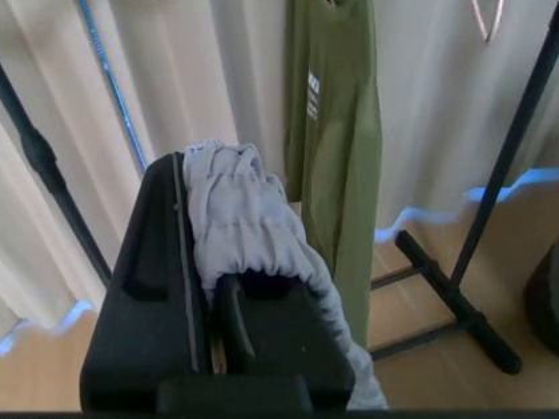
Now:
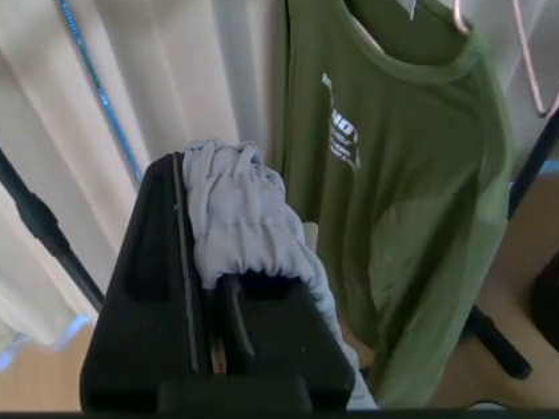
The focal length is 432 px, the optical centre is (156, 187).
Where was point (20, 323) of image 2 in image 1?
[23, 305]
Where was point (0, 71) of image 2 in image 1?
[17, 41]
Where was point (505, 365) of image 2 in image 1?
[497, 361]
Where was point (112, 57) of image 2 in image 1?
[116, 32]
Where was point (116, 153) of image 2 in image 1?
[118, 127]
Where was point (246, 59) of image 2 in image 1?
[239, 42]
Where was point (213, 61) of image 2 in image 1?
[208, 42]
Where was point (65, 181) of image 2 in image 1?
[71, 154]
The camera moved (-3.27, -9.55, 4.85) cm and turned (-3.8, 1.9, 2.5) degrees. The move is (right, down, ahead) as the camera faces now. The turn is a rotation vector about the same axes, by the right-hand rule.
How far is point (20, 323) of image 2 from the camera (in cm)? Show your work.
In image 1: (23, 305)
Lens distortion: small
Without the rotation = (23, 305) rotated by (3.8, -1.9, -2.5) degrees = (14, 282)
Parallax in y = 282 - 323 = -41 px
Pixels from centre = 282 - 187 = 95 px
Depth = (focal length × move down - pixels from centre × move ahead) / parallax = (432 × (-9.55) - 95 × 4.85) / (-41) = (-4125.6 - 460.75) / (-41) = -4586.35 / (-41) = 111.9 cm
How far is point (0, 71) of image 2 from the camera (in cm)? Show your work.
In image 1: (17, 41)
Lens distortion: small
Without the rotation = (17, 41) rotated by (3.8, -1.9, -2.5) degrees = (-10, 13)
Parallax in y = 13 - 71 = -58 px
Pixels from centre = 13 - 187 = -174 px
Depth = (focal length × move down - pixels from centre × move ahead) / parallax = (432 × (-9.55) - (-174) × 4.85) / (-58) = (-4125.6 - (-843.9)) / (-58) = -3281.7 / (-58) = 56.6 cm
